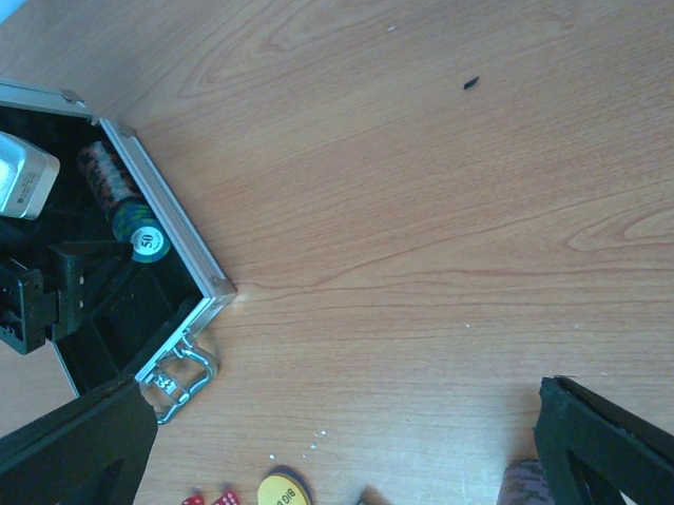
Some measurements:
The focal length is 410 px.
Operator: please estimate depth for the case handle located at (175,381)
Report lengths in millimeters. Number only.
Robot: 357
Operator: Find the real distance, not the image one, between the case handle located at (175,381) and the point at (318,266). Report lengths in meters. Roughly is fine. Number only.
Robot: 0.17
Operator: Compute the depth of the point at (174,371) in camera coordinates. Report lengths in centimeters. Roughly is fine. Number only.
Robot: 38
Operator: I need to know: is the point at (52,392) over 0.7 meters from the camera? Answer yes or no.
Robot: no
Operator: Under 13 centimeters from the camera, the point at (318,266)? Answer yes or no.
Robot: no
